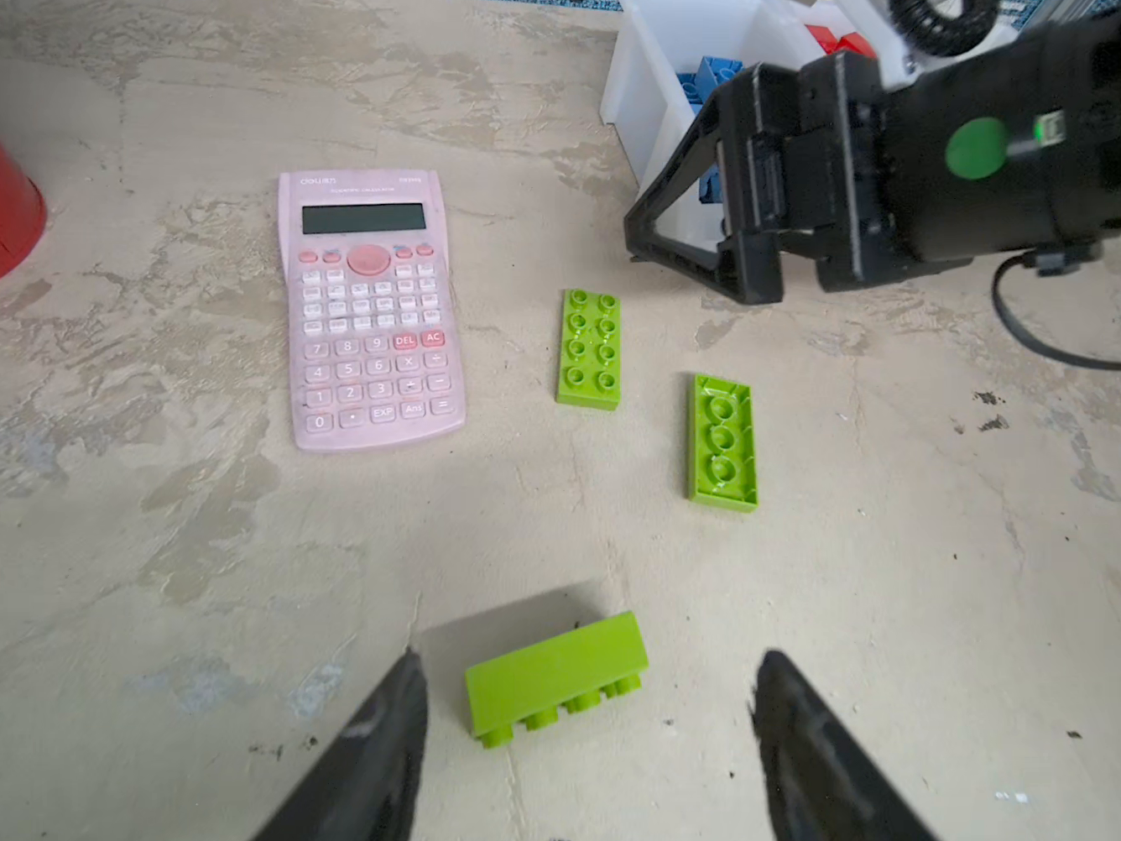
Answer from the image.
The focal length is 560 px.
- Can you tell me whether the pink calculator or the lime green lego at (x=585, y=666) is smaller in real life?
= lime green lego
- in the image, relative to the lime green lego at (x=585, y=666), is the pink calculator left or right?
= left
- What vertical direction in the picture is the lime green lego at (x=585, y=666) from the pink calculator, up or down?
= down
